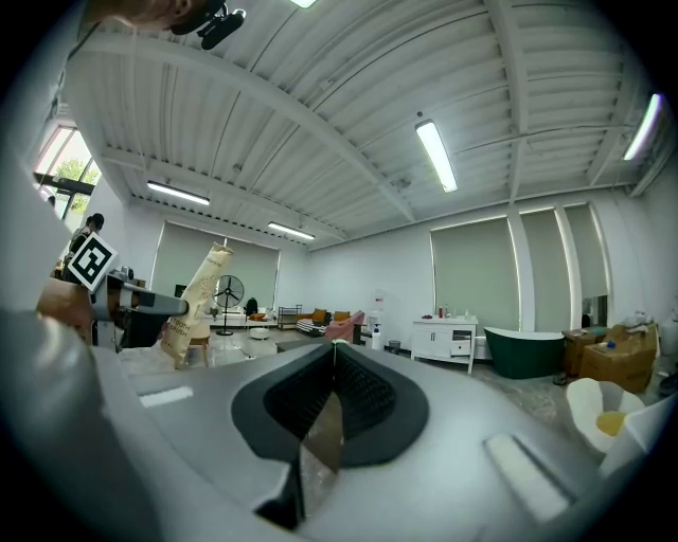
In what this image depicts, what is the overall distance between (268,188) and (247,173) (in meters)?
0.477

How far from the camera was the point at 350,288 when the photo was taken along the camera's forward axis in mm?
4146

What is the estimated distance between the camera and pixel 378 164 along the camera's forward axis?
191.5 cm

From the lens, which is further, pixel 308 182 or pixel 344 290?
pixel 344 290

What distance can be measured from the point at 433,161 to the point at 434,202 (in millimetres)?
1458

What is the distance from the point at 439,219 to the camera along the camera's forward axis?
113.59 inches

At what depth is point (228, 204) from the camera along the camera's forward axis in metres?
2.936

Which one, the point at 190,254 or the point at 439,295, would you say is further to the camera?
the point at 190,254

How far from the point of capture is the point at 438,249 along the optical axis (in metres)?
2.844

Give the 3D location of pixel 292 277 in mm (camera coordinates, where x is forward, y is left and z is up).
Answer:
(5161, 1421, -351)

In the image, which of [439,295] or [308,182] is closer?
[308,182]

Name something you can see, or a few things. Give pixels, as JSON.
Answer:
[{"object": "tube", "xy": [198, 303]}]

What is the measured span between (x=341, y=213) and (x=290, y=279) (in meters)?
2.879

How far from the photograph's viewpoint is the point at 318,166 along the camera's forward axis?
2.016 metres

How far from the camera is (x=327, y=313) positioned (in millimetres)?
4348

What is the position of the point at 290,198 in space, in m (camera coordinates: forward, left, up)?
(2.785, 0.840, 1.278)

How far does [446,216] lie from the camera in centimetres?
278.4

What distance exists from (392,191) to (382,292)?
1.974m
